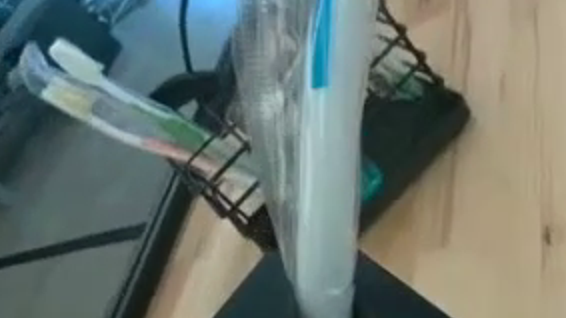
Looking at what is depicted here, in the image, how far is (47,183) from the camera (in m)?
3.340

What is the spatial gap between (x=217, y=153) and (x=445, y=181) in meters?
0.137

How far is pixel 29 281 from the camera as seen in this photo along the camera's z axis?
2725 millimetres

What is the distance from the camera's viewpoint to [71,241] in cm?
270.8

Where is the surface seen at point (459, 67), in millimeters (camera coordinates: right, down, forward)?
(120, -63, 447)

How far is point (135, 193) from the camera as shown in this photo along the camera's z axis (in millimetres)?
2633

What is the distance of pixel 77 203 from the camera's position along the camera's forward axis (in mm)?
2952

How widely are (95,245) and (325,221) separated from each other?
260.9 centimetres

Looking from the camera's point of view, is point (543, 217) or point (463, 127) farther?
point (463, 127)

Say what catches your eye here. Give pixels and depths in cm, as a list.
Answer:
- wrapped toothbrush [317, 309]: 8.5 cm

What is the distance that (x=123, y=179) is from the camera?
2790 mm

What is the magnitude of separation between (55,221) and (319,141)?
308.7 centimetres

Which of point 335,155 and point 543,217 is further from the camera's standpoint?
point 543,217

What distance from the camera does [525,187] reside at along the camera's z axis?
1.153 feet

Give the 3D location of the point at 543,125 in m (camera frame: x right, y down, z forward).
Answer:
(0.146, -0.019, 0.370)

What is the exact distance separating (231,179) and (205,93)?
23.6 cm

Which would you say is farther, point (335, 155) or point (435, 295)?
point (435, 295)

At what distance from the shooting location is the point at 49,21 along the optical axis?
11.502 ft
